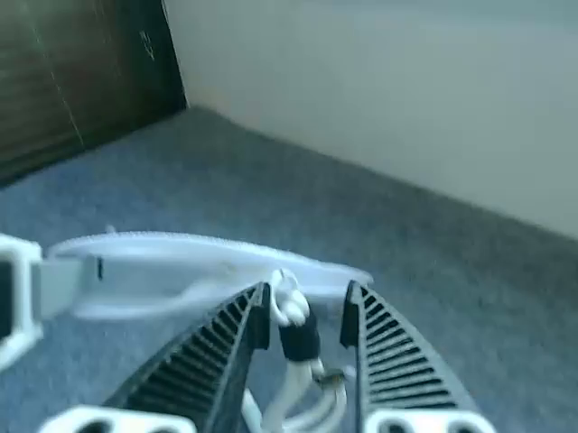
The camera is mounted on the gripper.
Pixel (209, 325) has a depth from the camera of ten centimetres.
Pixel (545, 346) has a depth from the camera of thirty-four centimetres.
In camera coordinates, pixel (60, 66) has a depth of fifty-seven centimetres.
